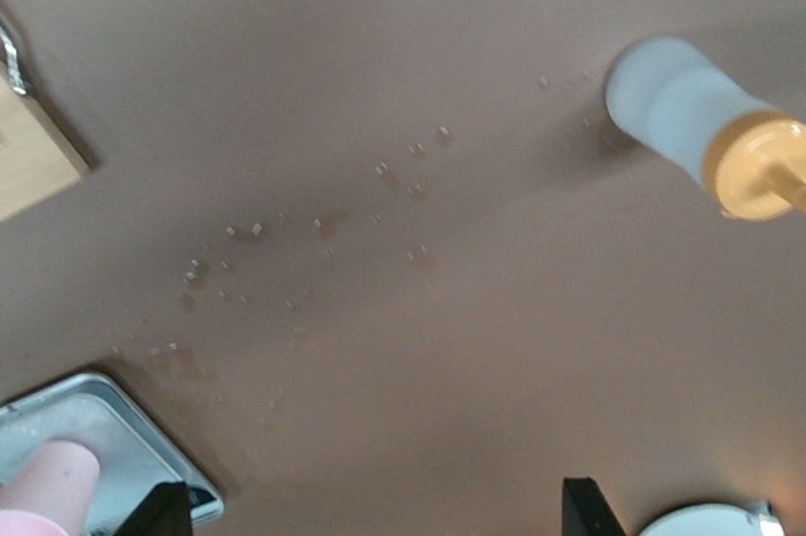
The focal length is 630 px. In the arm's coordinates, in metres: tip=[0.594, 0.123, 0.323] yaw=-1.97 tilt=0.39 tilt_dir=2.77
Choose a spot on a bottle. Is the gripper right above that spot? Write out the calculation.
Bottle: pixel (749, 151)
Where the gripper would land: (394, 123)
Gap right in the picture ≈ 0.178 m
Gap up in the picture ≈ 0.028 m, after correcting for the viewing angle (in raw pixels, the point is below the landing spot)
Picture right, in the arm's axes = (cos(yaw), sin(yaw)) = (cos(-1.97), sin(-1.97)) = (-0.389, -0.921)
Picture up, in the arm's axes = (-sin(yaw), cos(yaw)) = (0.921, -0.389)
Move = gap right × picture right + gap up × picture up = 0.178 × (-0.389, -0.921) + 0.028 × (0.921, -0.389) = (-0.043, -0.175) m
New position = tip + move = (0.594, 0.123) + (-0.043, -0.175) = (0.551, -0.052) m
Distance to move = √((-0.043)² + (-0.175)²) = 0.180 m
Lined up (within 0.02 m)? 0.180 ≥ 0.02, so no
